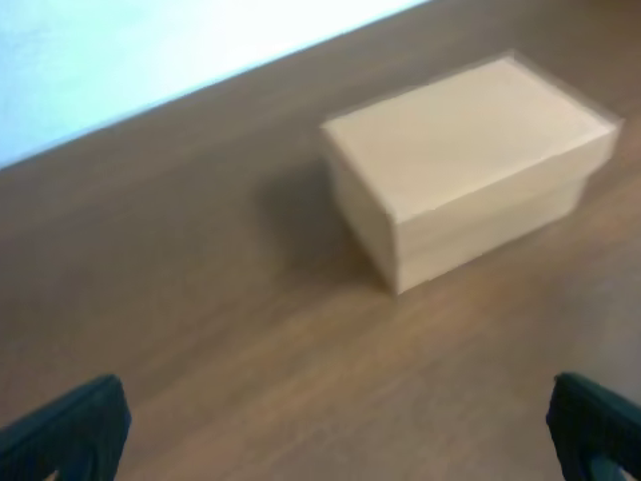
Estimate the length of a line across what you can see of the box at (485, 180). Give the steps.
Real span ~ 15.7 cm
Edges: (439, 81), (513, 238)
Span in pixels = sqrt((513 - 439)**2 + (238 - 81)**2) = 174 px
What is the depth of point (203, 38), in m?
0.597
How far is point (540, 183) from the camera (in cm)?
34.4
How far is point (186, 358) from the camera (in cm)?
36.1
